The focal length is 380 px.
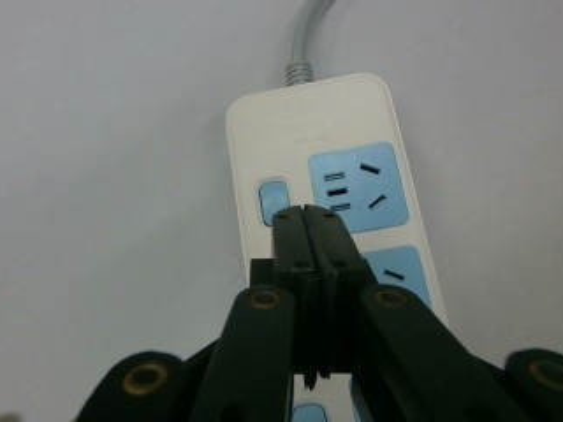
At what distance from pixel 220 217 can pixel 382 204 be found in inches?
3.03

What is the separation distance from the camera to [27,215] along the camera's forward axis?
193 mm

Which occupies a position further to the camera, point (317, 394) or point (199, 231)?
point (199, 231)

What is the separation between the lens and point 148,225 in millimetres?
186

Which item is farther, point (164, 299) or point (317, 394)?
point (164, 299)

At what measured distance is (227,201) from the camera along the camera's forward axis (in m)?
0.185

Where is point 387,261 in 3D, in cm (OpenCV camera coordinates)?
(4.0, 1.9, 14.4)

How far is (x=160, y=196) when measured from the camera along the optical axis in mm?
189

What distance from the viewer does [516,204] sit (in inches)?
6.84

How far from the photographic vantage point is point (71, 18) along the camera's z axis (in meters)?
0.217

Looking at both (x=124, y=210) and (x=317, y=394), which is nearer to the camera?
(x=317, y=394)

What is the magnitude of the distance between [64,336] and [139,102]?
0.405 feet

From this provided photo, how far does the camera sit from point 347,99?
6.26 inches

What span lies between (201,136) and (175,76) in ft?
0.127

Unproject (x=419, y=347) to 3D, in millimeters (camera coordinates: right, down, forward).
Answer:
(21, 21, 59)

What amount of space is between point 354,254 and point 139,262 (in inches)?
5.10

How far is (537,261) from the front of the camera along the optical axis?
0.168 metres
